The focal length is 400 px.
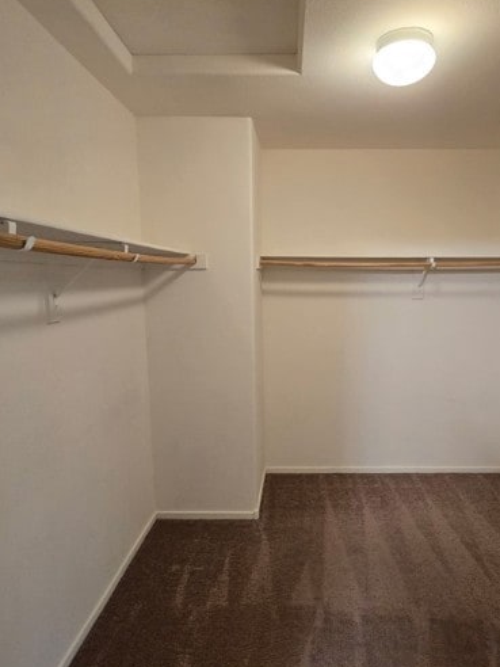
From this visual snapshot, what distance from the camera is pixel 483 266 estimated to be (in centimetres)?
264

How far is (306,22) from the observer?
1.44 metres

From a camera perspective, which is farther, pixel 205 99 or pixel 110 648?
pixel 205 99

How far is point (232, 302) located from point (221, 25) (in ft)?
4.40

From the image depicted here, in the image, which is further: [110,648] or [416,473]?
[416,473]

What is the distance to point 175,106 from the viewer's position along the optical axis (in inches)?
88.8

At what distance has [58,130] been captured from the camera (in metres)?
1.68

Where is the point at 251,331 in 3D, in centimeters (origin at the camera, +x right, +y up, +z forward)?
(3, 1, 249)

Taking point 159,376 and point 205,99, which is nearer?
point 205,99

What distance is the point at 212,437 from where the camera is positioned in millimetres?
2589

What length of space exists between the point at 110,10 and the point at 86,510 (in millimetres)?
2042

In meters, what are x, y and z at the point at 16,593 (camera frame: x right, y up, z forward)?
(-0.76, -0.87, 1.42)

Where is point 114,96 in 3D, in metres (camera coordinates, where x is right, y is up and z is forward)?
(-0.68, 1.22, 2.17)

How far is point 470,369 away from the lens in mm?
2901

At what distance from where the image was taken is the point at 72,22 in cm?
154

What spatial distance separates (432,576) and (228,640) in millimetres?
1078

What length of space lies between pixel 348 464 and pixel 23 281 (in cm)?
257

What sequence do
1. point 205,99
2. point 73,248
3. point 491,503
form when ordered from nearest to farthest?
point 73,248 → point 205,99 → point 491,503

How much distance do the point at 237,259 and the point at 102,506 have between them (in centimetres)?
149

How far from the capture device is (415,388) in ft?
9.74

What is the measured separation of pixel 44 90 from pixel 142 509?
7.12 feet

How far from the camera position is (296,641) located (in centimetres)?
168

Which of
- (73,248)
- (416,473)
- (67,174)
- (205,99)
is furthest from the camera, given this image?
(416,473)
